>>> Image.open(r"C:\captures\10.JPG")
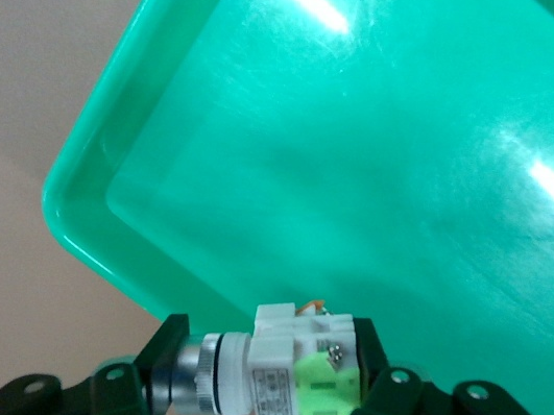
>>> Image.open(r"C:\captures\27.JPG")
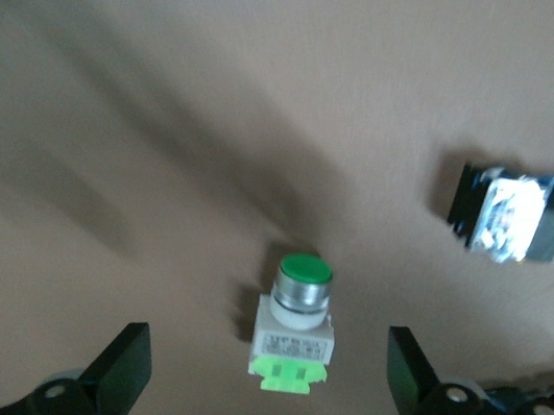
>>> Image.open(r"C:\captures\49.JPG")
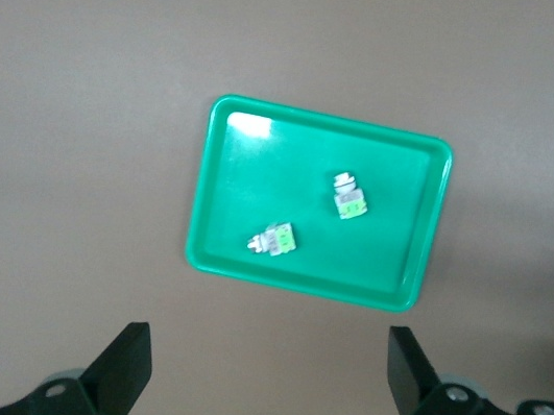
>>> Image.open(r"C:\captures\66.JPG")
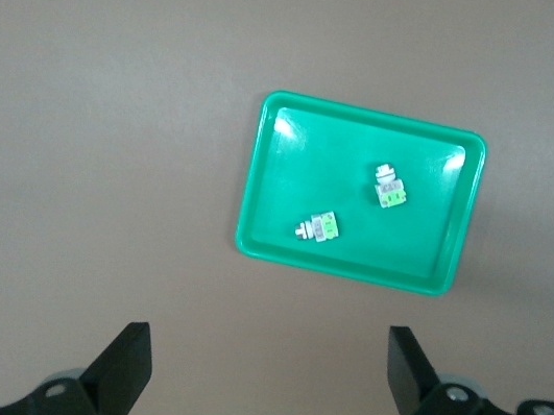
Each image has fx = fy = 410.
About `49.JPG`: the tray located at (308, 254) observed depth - 598 millimetres
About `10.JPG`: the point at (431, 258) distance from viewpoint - 208 millimetres
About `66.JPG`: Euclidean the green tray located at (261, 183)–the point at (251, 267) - 136 millimetres
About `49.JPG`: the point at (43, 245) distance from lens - 624 millimetres
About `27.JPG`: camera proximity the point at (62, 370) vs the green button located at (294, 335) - the green button located at (294, 335)
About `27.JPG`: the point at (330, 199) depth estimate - 190 millimetres
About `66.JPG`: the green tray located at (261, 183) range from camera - 628 millimetres
